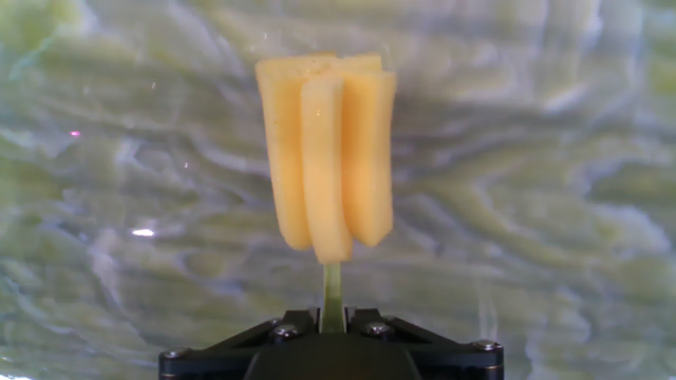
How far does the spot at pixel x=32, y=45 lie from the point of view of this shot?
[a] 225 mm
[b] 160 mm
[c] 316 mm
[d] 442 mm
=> a
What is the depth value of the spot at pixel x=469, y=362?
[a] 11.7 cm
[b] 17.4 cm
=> a
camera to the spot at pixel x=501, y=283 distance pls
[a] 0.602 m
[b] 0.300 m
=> b
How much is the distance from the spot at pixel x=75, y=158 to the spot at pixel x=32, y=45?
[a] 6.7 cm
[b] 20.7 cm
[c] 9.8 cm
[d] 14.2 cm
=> a
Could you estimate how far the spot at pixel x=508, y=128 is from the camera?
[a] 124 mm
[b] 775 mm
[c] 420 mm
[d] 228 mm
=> d
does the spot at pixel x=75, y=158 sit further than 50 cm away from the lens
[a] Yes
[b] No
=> b
